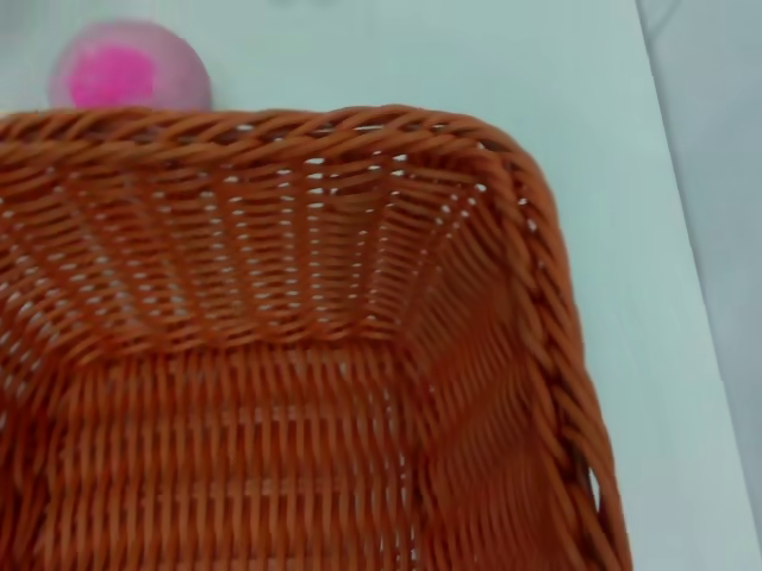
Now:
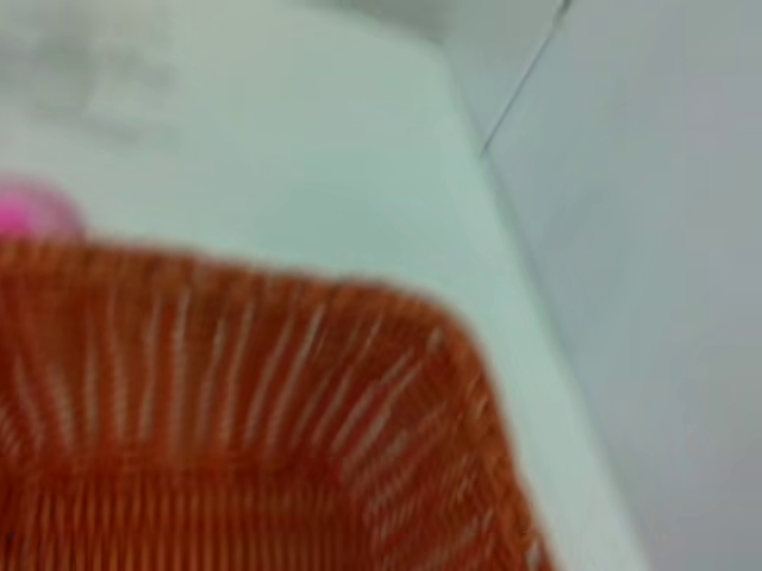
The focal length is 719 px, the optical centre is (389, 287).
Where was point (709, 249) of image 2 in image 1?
out of view
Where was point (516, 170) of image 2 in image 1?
[681, 54]
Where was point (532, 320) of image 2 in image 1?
[664, 227]
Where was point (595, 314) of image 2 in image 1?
[737, 230]
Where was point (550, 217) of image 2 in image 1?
[709, 113]
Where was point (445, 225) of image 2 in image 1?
[587, 109]
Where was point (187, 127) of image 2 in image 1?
out of view
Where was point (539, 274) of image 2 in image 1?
[684, 176]
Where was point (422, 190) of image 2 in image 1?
[567, 67]
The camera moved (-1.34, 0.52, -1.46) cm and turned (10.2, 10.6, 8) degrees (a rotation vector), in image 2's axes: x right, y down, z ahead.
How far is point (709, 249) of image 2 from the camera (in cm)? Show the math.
Match in image 1: out of view, so can't triangulate
Depth by eye ≈ 38.0 cm
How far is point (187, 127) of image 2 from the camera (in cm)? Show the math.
Match in image 1: out of view, so can't triangulate
Depth by eye ≈ 49.1 cm
